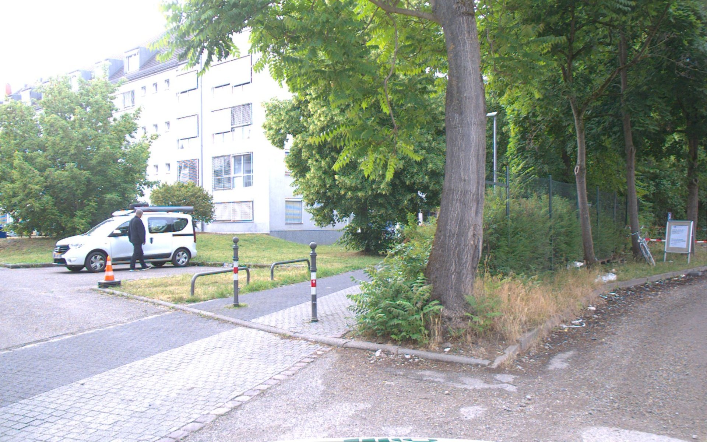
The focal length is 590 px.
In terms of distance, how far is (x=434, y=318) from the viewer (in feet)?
21.3

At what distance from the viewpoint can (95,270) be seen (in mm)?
17631

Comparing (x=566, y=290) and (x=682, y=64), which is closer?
(x=566, y=290)

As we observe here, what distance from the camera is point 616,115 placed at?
17.0 m

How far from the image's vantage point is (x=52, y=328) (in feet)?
26.6

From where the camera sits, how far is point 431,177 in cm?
2271

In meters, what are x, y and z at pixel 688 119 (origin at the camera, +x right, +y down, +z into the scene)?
(9.78, -2.78, 17.63)

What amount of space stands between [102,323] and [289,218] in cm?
3088

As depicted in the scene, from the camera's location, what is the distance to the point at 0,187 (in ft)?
92.0

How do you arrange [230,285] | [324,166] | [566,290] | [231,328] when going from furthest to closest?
[324,166]
[230,285]
[566,290]
[231,328]

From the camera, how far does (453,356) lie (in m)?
6.01

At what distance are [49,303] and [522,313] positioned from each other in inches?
323

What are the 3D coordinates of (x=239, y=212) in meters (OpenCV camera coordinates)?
(-8.10, -0.34, 40.07)

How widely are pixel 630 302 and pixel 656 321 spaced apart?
1.69 metres

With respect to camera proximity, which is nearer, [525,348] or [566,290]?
[525,348]

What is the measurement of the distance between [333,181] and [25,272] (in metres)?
10.7

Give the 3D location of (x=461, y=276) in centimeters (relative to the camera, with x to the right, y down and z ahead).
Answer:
(117, 64, 676)

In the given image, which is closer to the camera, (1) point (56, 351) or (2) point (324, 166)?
(1) point (56, 351)

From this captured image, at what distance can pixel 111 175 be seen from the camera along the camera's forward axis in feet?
90.8

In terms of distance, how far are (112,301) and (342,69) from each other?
623 centimetres

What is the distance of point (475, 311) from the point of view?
22.0ft

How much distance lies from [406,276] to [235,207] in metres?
34.2

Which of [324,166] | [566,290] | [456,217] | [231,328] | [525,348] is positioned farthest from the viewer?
[324,166]
